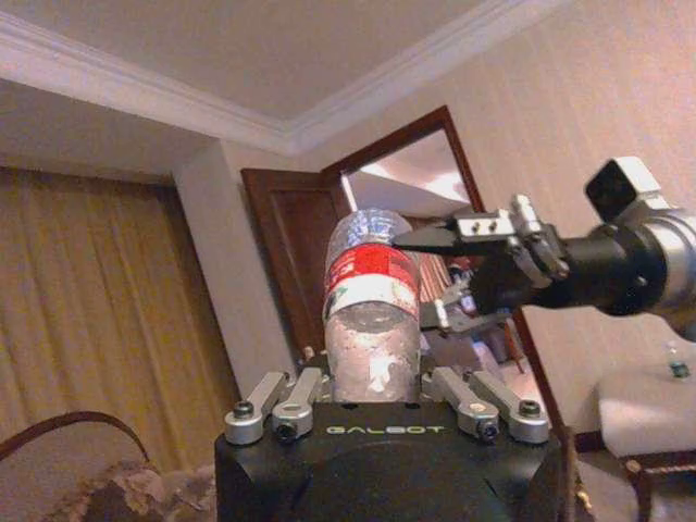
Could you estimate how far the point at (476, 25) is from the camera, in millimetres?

2167 mm

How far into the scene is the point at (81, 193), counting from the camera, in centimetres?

225.5 cm

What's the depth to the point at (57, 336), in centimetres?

188.7 cm

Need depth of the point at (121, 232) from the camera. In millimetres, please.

2346 mm

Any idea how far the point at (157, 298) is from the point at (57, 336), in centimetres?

54.5 cm

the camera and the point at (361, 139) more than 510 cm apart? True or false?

false

